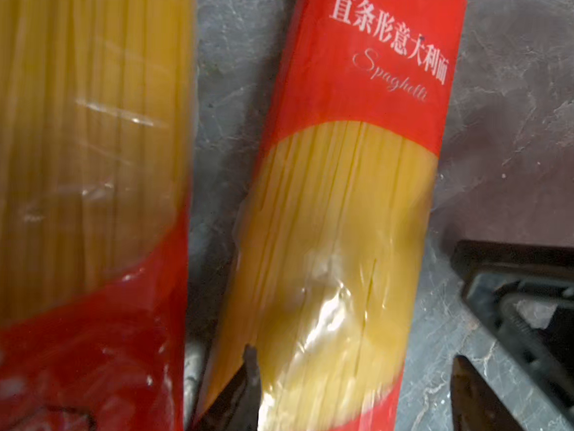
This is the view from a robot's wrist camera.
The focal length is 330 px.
> What distance is the point at (81, 227) from the camera at?
10.1 centimetres
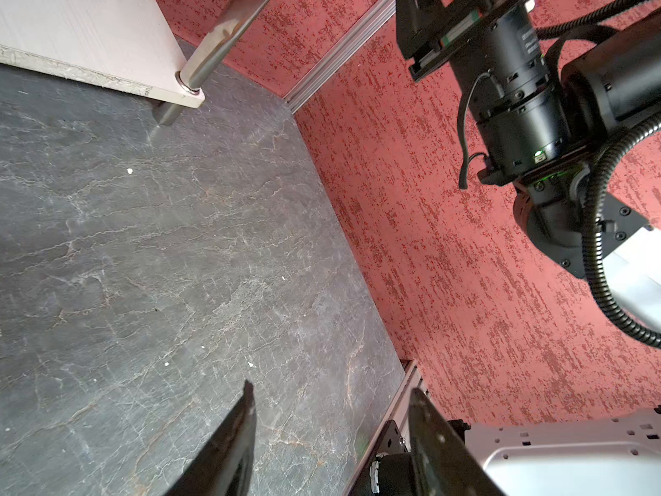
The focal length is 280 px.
> What distance is the point at (337, 358) from the camera at?
46.4 centimetres
